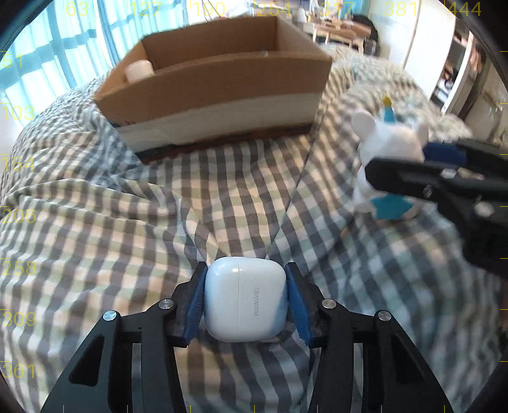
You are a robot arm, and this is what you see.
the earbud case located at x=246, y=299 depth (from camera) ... 9.1 cm
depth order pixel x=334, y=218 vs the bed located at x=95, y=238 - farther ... pixel x=334, y=218
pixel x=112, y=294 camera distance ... 9.2 cm
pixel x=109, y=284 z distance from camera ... 9.7 cm
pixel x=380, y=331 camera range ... 5.4 cm
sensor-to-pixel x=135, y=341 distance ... 5.9 cm
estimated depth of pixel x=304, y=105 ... 16.7 cm
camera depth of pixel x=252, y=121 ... 17.9 cm
